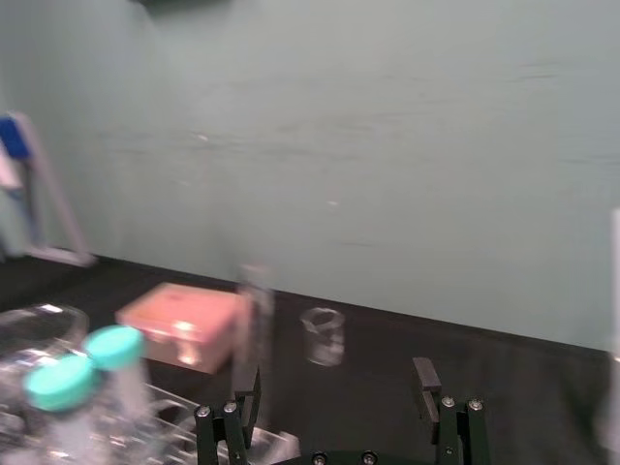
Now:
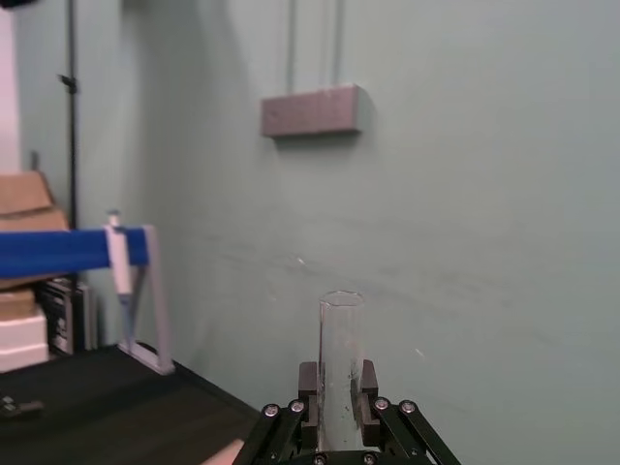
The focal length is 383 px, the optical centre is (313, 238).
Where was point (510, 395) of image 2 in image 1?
[406, 216]
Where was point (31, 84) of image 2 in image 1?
out of view
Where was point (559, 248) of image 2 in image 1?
[433, 72]
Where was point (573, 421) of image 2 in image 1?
[455, 223]
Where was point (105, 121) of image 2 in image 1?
out of view
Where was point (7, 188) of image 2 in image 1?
out of view
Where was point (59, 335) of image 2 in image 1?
out of view
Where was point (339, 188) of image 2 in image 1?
[226, 51]
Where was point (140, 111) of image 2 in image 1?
out of view
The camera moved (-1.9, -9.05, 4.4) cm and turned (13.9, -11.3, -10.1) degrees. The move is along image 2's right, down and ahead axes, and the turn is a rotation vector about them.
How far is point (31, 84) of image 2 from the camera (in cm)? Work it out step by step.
Match in image 1: out of view, so can't triangulate
Depth by eye: about 202.9 cm
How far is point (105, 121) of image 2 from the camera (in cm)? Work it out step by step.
Match in image 1: out of view, so can't triangulate
Depth by eye: about 151.0 cm
